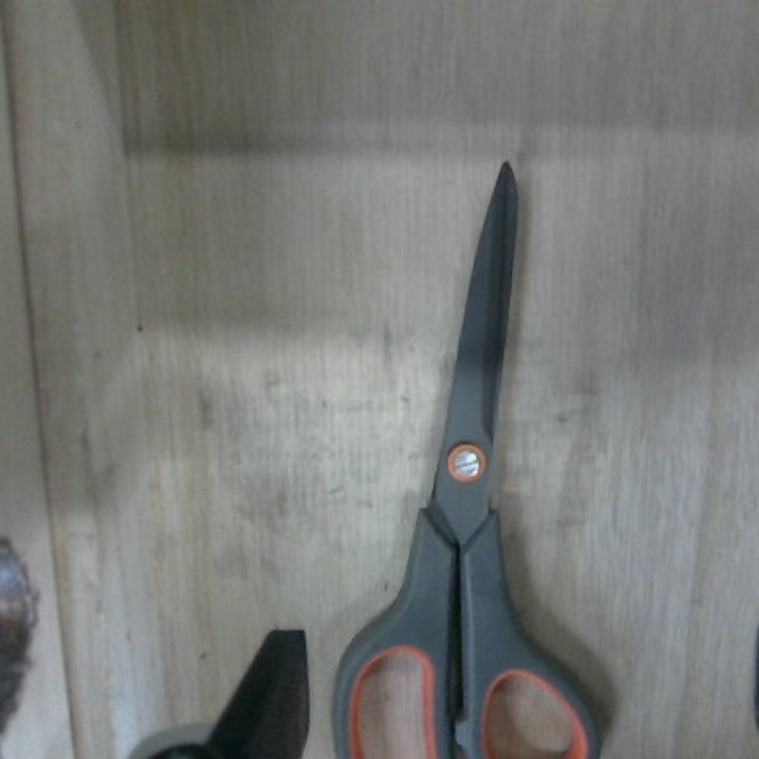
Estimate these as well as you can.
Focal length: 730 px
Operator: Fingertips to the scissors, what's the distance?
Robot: 5.1 cm
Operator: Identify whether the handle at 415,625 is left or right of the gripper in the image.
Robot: left
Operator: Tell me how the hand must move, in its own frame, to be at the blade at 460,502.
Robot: left by 1.5 cm, up by 2.0 cm, forward by 4.5 cm
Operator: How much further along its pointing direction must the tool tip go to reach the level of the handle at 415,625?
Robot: 4.4 cm
